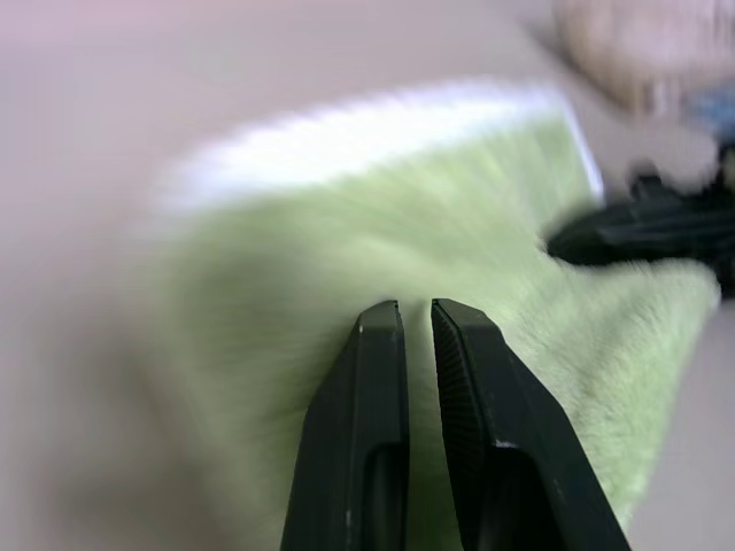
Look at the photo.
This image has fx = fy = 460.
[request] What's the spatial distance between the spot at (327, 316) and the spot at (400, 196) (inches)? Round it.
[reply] Around 2 inches.
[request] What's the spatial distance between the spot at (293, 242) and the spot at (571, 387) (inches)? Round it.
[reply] Around 3 inches.
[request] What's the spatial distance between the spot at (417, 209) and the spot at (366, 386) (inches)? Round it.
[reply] Around 3 inches.
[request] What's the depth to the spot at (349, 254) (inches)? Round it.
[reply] Around 4 inches.
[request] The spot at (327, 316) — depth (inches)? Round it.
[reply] Around 4 inches.
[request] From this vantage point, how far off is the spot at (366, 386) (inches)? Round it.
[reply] Around 3 inches.
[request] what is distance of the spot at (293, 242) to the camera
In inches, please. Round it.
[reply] Around 4 inches.
